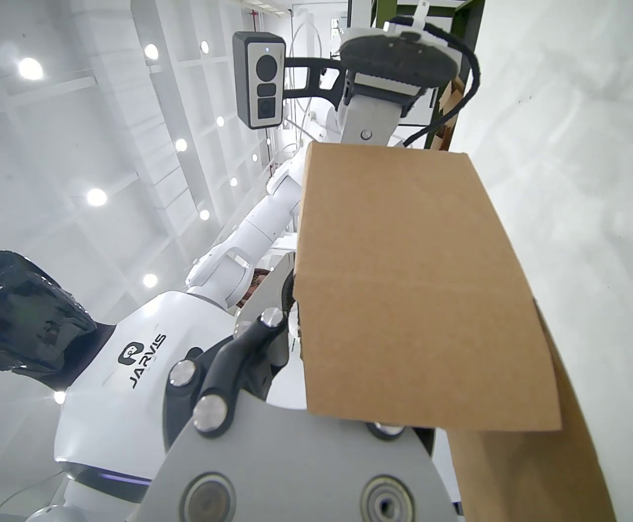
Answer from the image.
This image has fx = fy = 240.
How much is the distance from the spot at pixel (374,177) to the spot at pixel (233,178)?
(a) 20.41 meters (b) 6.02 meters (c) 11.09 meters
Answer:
(b) 6.02 meters
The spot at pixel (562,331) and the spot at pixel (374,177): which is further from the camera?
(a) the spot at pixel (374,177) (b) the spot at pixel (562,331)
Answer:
(b) the spot at pixel (562,331)
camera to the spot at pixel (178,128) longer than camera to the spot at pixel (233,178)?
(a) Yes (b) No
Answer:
(b) No
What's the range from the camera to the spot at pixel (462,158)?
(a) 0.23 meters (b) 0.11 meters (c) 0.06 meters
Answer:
(b) 0.11 meters
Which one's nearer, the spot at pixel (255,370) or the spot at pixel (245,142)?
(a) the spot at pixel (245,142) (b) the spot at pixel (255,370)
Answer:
(b) the spot at pixel (255,370)
